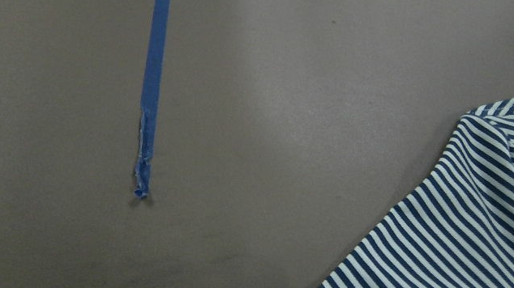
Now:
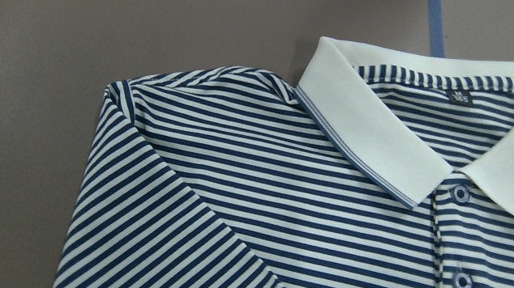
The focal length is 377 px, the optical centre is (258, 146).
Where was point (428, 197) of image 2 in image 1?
out of view
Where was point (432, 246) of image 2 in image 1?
out of view
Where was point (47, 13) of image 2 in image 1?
[349, 54]
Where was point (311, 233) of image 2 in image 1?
out of view
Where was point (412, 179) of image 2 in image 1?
out of view
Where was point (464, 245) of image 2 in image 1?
out of view
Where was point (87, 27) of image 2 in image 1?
[392, 65]
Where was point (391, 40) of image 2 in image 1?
out of view
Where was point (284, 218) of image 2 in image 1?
out of view
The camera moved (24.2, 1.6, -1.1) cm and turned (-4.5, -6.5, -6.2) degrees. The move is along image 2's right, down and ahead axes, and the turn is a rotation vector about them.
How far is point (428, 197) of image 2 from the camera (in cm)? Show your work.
Same point in image 1: out of view, so can't triangulate
Depth ≈ 21.6 cm
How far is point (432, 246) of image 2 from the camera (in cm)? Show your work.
Same point in image 1: out of view, so can't triangulate
Depth ≈ 20.5 cm
